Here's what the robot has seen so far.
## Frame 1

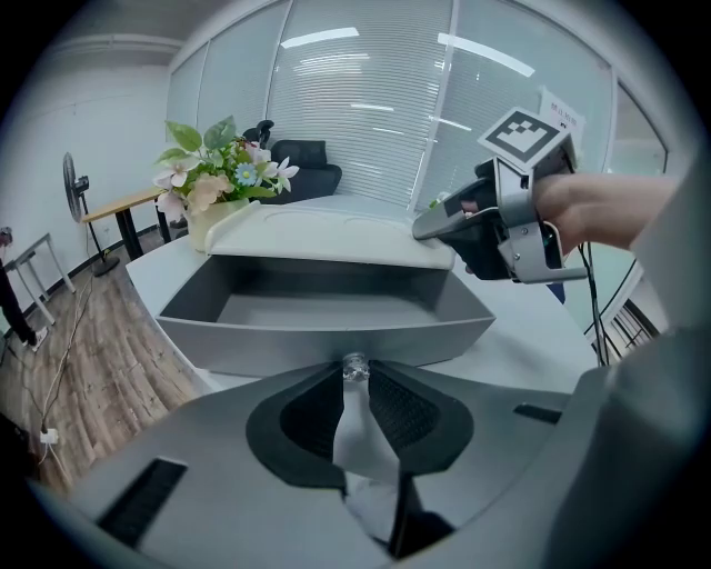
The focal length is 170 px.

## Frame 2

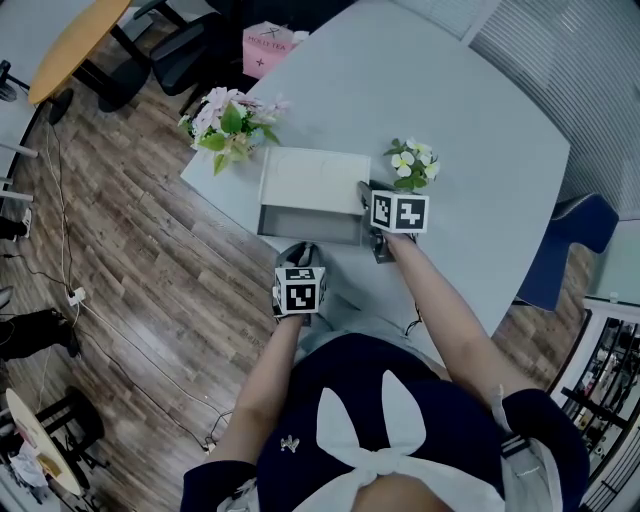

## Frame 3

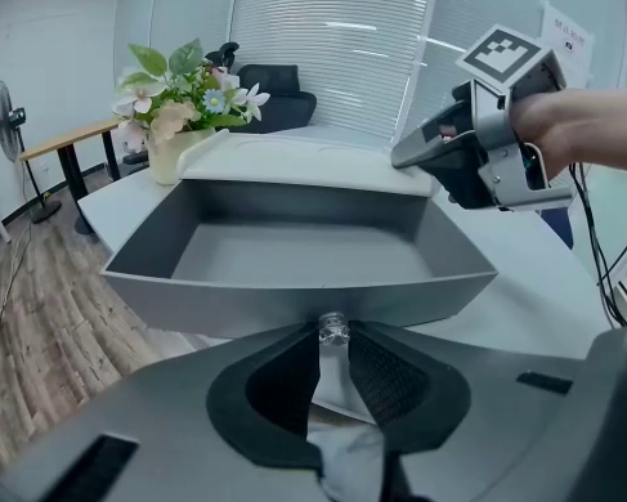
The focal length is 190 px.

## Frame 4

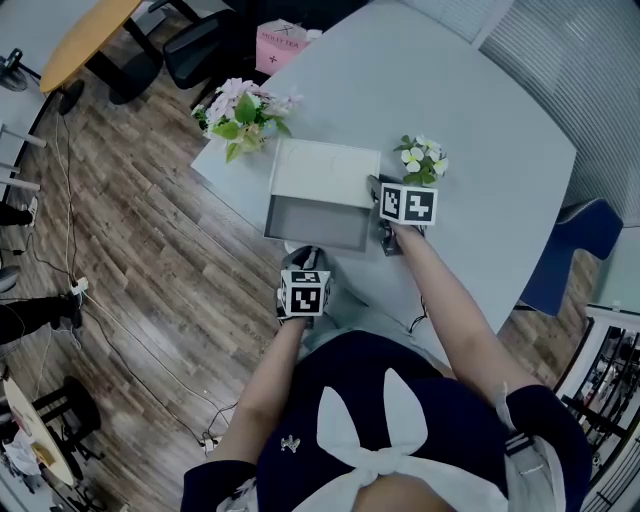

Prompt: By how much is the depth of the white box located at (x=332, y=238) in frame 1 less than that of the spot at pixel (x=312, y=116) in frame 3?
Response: 72.3 cm

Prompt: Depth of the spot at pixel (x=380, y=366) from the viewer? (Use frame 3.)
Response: Approximately 7.5 cm

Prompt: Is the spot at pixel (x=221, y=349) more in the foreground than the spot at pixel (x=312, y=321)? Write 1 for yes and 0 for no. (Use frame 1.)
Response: 1

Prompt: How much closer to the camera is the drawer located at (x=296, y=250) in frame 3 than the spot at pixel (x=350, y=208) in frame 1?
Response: 45.0 cm

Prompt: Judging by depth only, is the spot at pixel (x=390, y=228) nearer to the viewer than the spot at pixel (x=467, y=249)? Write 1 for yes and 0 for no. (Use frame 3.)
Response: 0

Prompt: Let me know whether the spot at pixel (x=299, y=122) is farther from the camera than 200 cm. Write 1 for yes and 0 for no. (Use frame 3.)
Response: 0

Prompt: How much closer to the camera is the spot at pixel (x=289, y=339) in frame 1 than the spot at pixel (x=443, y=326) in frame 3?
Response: 3.6 cm

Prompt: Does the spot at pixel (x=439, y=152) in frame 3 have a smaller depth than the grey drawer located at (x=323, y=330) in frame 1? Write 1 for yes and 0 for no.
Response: 0

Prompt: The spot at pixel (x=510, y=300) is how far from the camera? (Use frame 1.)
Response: Approximately 25.6 cm

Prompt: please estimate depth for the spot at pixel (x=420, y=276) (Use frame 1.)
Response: Approximately 21.1 cm

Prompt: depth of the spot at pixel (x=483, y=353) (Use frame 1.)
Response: Approximately 15.6 cm

